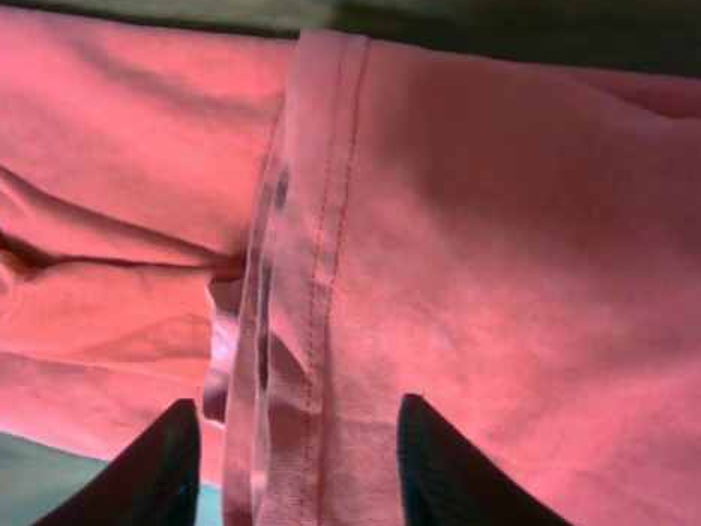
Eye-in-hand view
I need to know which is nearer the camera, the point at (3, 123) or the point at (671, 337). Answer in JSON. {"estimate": "point at (671, 337)"}
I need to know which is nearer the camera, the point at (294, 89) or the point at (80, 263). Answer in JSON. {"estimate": "point at (294, 89)"}
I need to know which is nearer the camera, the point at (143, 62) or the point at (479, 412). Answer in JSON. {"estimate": "point at (479, 412)"}
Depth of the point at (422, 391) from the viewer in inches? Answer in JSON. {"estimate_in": 5.4}
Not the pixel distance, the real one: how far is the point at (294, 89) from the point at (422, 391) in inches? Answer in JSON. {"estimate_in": 3.6}
